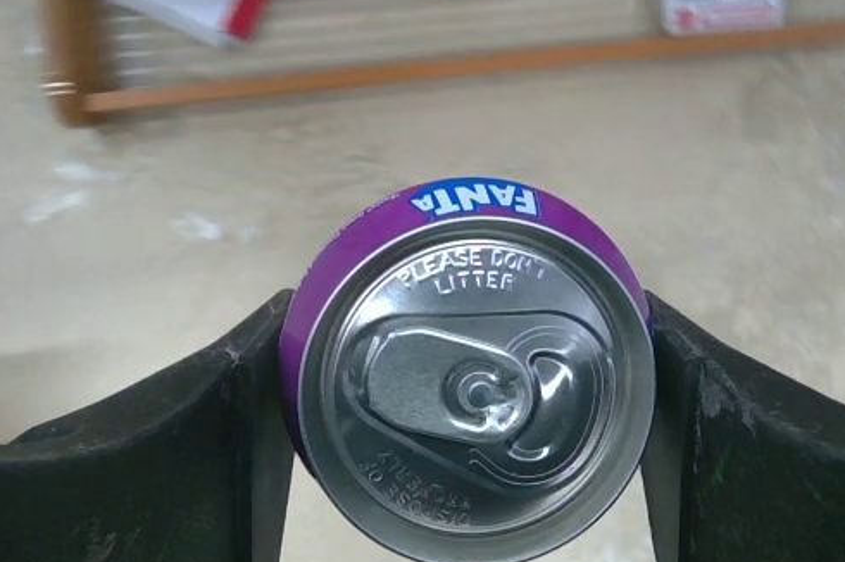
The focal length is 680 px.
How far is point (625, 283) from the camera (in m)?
0.109
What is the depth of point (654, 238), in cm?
37.7
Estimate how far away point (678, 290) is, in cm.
37.3
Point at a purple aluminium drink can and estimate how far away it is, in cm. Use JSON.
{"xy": [471, 373], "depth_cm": 10.4}
